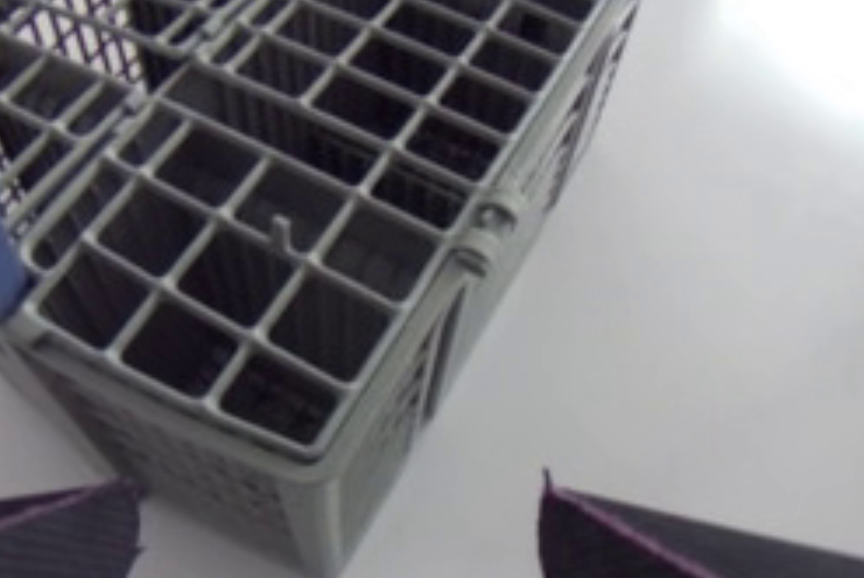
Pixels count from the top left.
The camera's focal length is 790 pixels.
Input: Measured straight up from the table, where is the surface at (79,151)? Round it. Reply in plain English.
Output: It's 12cm up.
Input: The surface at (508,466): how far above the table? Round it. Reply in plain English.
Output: It's 0cm up.
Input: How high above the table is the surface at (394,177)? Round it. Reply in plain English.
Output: Its height is 12cm.
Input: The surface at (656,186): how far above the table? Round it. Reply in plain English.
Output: Its height is 0cm.
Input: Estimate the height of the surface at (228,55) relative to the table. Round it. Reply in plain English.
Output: It's 12cm up.
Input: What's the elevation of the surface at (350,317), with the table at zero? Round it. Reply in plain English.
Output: Its height is 11cm.
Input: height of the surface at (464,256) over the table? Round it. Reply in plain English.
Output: Its height is 12cm.
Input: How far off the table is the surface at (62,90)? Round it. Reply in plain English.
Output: It's 12cm up.
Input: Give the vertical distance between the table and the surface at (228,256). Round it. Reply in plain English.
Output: It's 11cm up.
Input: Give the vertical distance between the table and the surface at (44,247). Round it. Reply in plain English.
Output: Its height is 12cm.
